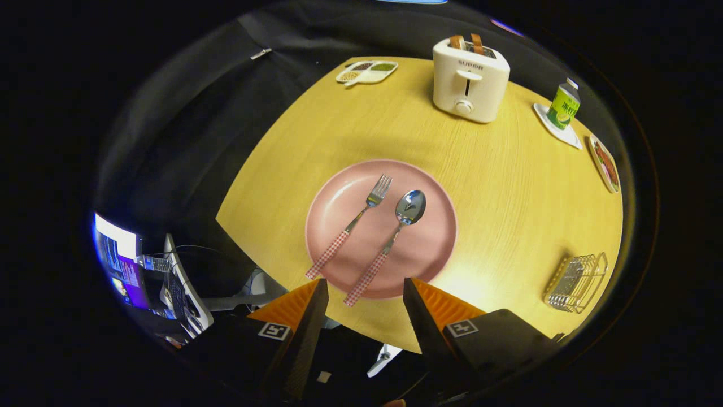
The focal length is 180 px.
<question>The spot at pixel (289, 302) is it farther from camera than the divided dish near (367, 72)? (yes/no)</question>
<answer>No</answer>
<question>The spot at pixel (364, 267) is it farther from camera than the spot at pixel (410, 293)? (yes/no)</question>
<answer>Yes</answer>
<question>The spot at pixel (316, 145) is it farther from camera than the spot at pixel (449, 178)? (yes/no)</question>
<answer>Yes</answer>
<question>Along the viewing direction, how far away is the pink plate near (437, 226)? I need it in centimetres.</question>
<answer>About 23.7 centimeters from the camera.</answer>
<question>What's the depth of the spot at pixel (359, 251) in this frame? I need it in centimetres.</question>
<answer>The depth is 26.0 centimeters.</answer>
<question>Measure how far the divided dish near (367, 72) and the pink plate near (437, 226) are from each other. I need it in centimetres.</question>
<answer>Straight line: 50.4 centimeters.</answer>
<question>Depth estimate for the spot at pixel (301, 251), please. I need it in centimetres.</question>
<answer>Around 28.7 centimeters.</answer>
